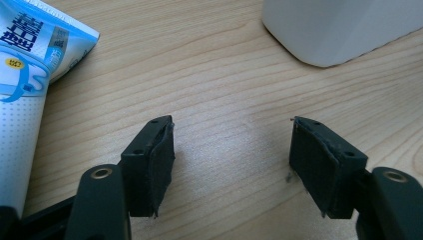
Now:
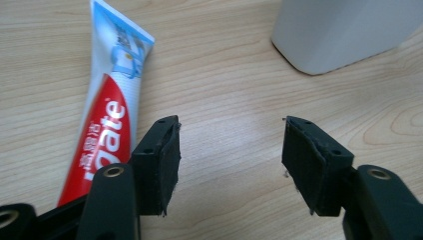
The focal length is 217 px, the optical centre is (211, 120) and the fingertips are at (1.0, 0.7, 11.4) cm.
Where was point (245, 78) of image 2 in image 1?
[225, 80]
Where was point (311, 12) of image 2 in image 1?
out of view
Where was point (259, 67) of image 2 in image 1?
[245, 62]
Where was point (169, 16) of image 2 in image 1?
[122, 1]
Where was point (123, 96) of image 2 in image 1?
out of view
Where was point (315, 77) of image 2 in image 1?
[328, 70]
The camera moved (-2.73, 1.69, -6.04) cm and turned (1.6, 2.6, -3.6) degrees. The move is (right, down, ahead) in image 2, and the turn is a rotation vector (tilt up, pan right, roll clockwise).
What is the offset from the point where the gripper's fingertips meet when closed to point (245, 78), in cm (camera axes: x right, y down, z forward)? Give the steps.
Match in image 1: (225, 80)
Lens distortion: small
With the camera's turn undone = (225, 80) rotated by (-1.6, -2.6, 3.6) degrees = (217, 87)
Disparity in x = 217 − 245 = -28 px
Pixels from centre = 217 − 211 = 6 px
Depth = (focal length × move right − pixels from centre × move ahead) ÷ disparity = (217 × (-2.73) − 6 × (-6.04)) ÷ (-28) = (-592.41 − (-36.24)) ÷ (-28) = -556.17 ÷ (-28) = 19.9 cm
Right of the camera = (x − centre x) × depth ÷ focal length = (245 − 211) × 19.9 ÷ 217 = 3.1 cm
Down from the camera = (y − centre y) × depth ÷ focal length = (78 − 120) × 19.9 ÷ 217 = -3.9 cm
Offset = (right, down, depth) − fingertips = (3.1, -3.9, 19.9) − (1.0, 0.7, 11.4) = (2.1, -4.6, 8.5) cm
Between the fingers? no
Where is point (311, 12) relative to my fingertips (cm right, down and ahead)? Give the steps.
Match in image 1: out of view, so can't triangulate
Depth ≈ 16.6 cm
Right of the camera = (x − centre x) × depth ÷ focal length = (311 − 211) × 16.6 ÷ 217 = 7.6 cm
Down from the camera = (y − centre y) × depth ÷ focal length = (12 − 120) × 16.6 ÷ 217 = -8.3 cm
Offset = (right, down, depth) − fingertips = (7.6, -8.3, 16.6) − (1.0, 0.7, 11.4) = (6.6, -9.0, 5.2) cm
Between the fingers? no
